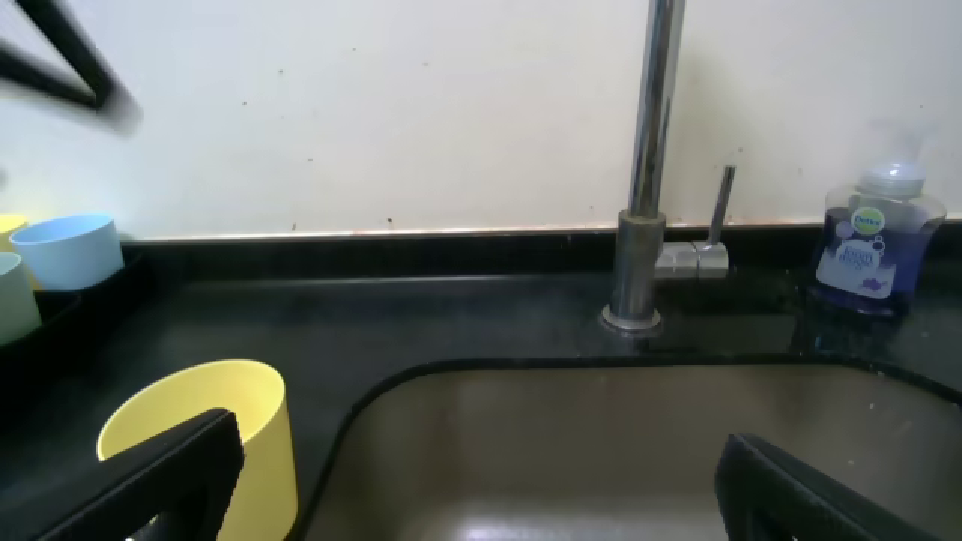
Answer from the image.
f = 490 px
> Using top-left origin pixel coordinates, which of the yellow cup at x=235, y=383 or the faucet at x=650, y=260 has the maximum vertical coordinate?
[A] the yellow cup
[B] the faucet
A
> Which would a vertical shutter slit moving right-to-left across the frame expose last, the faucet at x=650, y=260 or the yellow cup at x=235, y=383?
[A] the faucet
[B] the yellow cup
B
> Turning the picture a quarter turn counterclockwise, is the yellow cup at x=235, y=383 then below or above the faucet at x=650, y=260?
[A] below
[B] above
A
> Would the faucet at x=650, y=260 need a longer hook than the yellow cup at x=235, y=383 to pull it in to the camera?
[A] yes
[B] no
A
